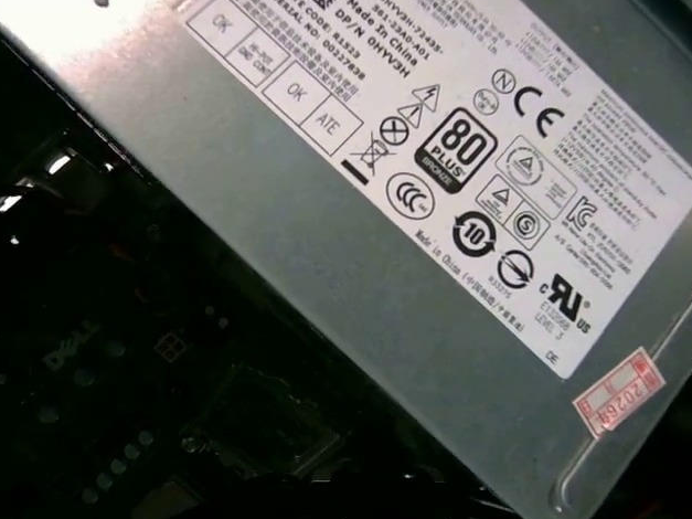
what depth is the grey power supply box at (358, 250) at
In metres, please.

0.063

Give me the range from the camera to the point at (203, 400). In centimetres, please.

19.1

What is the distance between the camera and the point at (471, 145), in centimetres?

6.8

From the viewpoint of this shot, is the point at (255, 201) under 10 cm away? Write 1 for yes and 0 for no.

1

